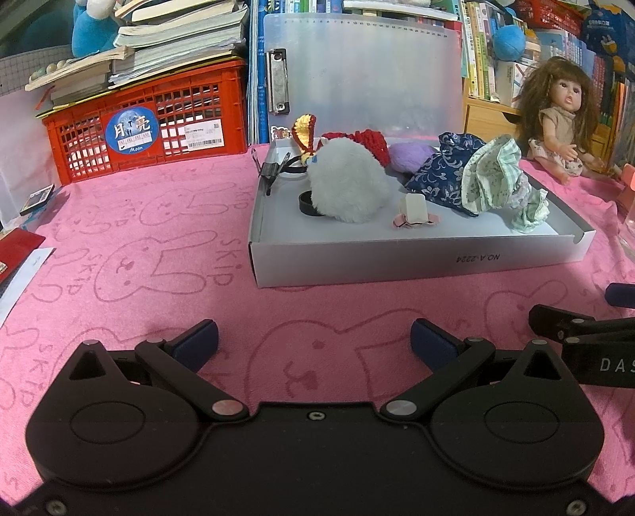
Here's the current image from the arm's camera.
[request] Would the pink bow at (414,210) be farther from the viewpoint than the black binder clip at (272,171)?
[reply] no
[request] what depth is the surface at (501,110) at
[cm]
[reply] 43.6 centimetres
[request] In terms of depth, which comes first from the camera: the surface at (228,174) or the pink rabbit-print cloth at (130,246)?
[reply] the pink rabbit-print cloth at (130,246)
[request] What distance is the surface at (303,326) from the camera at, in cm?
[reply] 16.6 centimetres
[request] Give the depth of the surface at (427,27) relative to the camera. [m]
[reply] 0.352 metres
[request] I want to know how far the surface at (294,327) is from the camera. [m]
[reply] 0.164 metres
